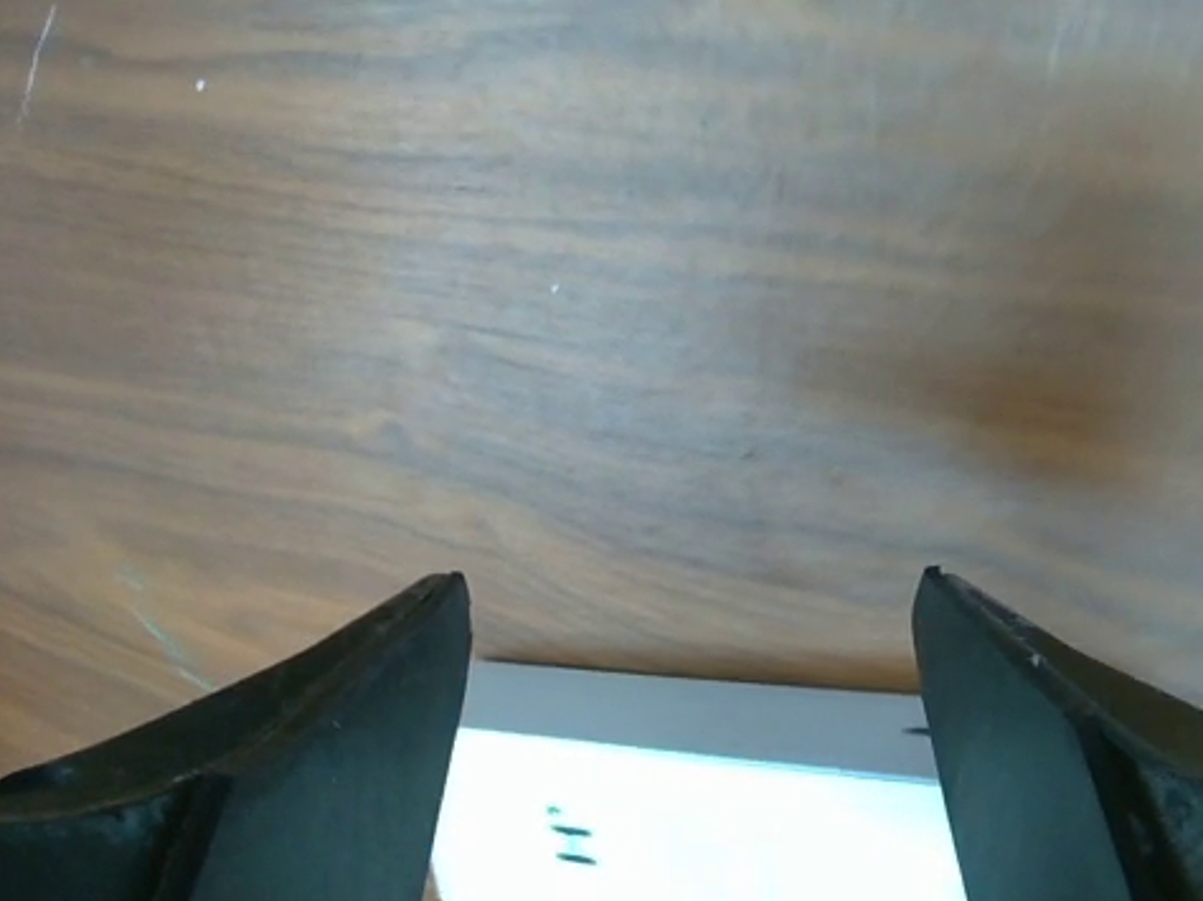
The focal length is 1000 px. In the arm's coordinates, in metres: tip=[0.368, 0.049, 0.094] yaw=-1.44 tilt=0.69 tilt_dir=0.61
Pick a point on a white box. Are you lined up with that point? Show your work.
White box: pixel (727, 838)
Going straight down, the gripper lands at: (824, 460)
Error right in the image ≈ -0.012 m
Error up in the image ≈ -0.081 m
Image right, in the arm's axes = (cos(yaw), sin(yaw)) = (cos(-1.44), sin(-1.44)) = (0.130, -0.991)
Image up, in the arm's axes = (-sin(yaw), cos(yaw)) = (0.991, 0.130)
Move = error right × image right + error up × image up = -0.012 × (0.130, -0.991) + (-0.081) × (0.991, 0.130) = (-0.082, 0.001) m
Goal = tip + move = (0.368, 0.049) + (-0.082, 0.001) = (0.286, 0.050) m
Length of the move = √((-0.082)² + 0.001²) = 0.082 m
Lined up (within 0.02 m)? 0.082 ≥ 0.02, so no
